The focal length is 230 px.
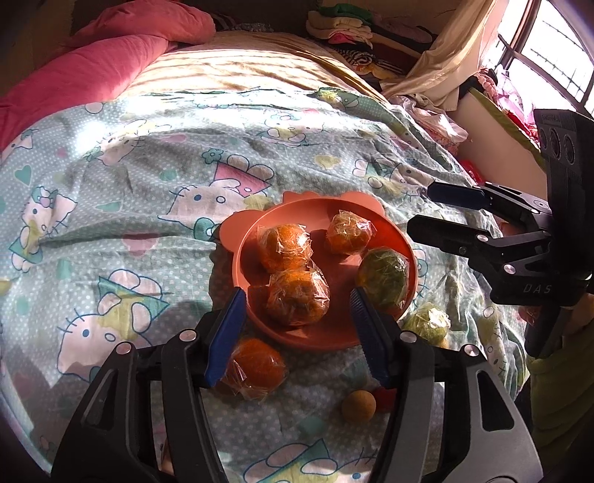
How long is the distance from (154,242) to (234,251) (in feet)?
0.24

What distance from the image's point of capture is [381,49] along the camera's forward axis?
107.5 centimetres

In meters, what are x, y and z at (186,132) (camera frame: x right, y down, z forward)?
(-0.142, -0.136, 0.250)

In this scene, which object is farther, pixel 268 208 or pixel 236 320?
pixel 268 208

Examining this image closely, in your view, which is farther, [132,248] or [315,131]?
[315,131]

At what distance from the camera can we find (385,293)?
15.3 cm

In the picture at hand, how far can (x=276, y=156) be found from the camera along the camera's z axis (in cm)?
26.3

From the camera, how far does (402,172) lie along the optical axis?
29.2cm

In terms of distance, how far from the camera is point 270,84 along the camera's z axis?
42.3 centimetres

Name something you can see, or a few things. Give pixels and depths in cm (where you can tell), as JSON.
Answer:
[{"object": "wrapped green fruit", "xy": [428, 321], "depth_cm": 15.8}, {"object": "window", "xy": [549, 48]}, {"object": "orange bowl", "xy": [402, 242], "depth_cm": 20.0}, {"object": "small brown fruit", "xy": [358, 405], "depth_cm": 12.6}]

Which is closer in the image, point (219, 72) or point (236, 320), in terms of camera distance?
point (236, 320)

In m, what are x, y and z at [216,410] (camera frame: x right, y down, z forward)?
(-0.052, 0.113, 0.111)

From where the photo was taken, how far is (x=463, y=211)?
275 mm

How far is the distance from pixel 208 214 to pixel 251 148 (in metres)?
0.12

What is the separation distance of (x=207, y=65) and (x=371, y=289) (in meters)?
0.65

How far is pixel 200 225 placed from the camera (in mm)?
175

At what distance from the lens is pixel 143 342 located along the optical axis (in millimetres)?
122
